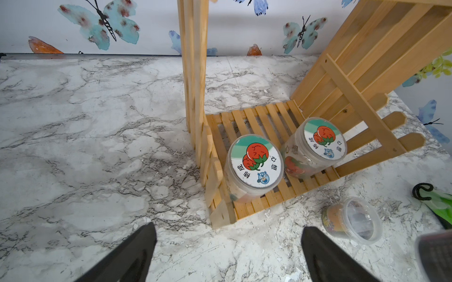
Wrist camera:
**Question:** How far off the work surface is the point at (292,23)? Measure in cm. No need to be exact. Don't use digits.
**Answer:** eight centimetres

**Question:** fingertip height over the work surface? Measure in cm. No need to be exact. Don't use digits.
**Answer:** twenty centimetres

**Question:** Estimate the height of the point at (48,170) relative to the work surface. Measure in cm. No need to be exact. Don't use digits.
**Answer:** zero centimetres

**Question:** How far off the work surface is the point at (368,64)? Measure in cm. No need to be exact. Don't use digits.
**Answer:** eighteen centimetres

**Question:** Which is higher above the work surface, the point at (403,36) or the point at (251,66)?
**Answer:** the point at (403,36)

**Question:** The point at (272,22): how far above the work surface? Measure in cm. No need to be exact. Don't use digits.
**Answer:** eight centimetres

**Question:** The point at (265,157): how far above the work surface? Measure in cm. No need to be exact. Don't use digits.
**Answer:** eleven centimetres

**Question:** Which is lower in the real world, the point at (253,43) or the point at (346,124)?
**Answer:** the point at (253,43)

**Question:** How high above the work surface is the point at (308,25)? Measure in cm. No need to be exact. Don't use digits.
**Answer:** eight centimetres

